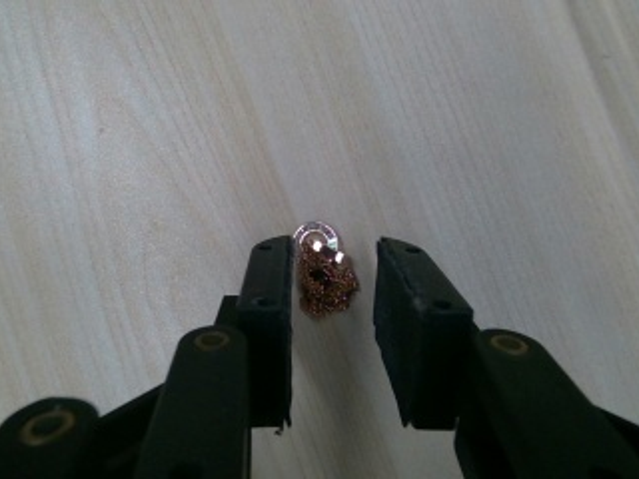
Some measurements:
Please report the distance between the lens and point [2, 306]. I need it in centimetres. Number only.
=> 11.2
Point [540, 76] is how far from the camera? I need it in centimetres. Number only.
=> 12.0
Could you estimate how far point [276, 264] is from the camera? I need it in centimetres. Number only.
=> 8.4
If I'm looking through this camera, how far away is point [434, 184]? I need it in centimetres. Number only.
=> 11.9
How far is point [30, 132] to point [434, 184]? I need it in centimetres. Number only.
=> 11.0
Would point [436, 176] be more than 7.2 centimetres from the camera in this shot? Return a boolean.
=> true
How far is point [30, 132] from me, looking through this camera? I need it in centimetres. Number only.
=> 11.2
